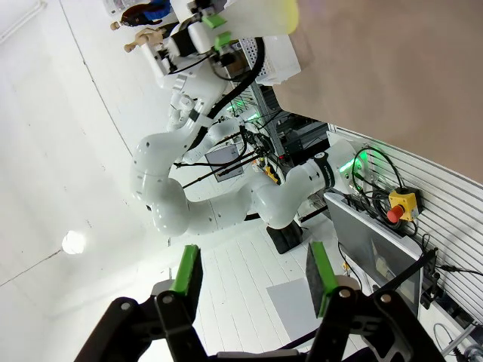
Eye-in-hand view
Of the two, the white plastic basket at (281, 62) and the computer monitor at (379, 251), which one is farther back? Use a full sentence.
Looking at the white plastic basket at (281, 62) and the computer monitor at (379, 251), the one further back is the computer monitor.

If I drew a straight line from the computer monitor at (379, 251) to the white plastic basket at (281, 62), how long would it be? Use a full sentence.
The real-world distance between the computer monitor at (379, 251) and the white plastic basket at (281, 62) is approximately 72.6cm.

